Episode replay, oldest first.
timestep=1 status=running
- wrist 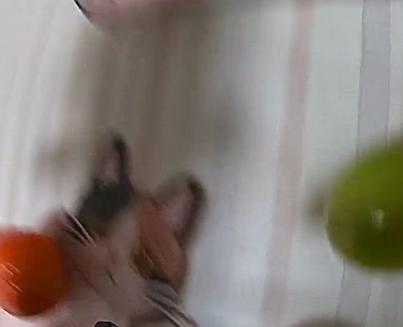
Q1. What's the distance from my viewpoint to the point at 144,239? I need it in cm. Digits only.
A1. 24.7

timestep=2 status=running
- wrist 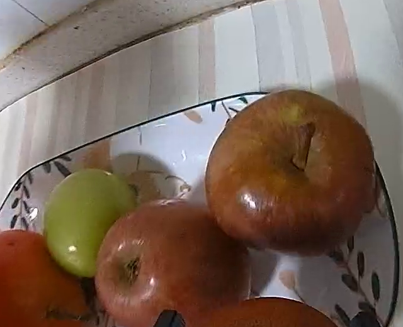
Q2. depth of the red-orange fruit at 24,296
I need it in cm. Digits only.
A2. 17.3

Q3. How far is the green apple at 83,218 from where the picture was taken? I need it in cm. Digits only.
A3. 17.9

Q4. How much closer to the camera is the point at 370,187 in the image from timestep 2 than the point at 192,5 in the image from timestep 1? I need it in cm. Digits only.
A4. 12.1

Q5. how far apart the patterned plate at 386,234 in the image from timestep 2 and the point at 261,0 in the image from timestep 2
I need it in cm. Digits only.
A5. 18.1

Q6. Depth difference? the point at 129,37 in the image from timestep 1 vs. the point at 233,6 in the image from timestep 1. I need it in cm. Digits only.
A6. 3.8

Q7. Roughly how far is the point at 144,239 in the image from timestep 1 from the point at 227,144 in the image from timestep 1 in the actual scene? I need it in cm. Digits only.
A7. 8.1

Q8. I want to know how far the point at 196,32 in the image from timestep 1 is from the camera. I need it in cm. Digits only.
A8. 25.0

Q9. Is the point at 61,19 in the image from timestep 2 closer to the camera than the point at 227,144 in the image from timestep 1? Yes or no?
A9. no

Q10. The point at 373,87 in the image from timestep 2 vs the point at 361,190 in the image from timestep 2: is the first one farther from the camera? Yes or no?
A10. yes

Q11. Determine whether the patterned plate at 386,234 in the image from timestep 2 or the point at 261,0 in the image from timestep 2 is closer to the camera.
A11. patterned plate at 386,234 in the image from timestep 2

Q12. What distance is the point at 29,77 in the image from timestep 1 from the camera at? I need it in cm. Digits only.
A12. 33.6

